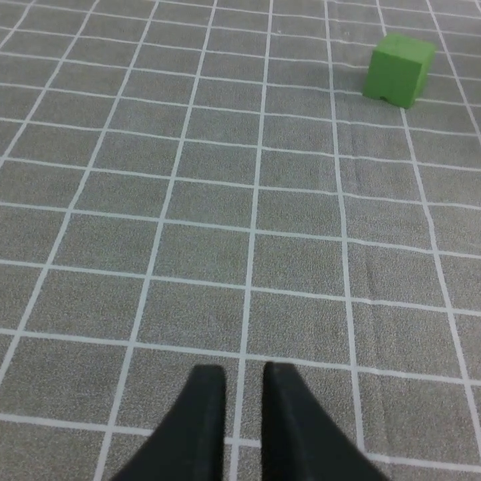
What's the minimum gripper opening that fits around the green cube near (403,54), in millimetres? 37 millimetres
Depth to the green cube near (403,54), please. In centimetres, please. 39 centimetres
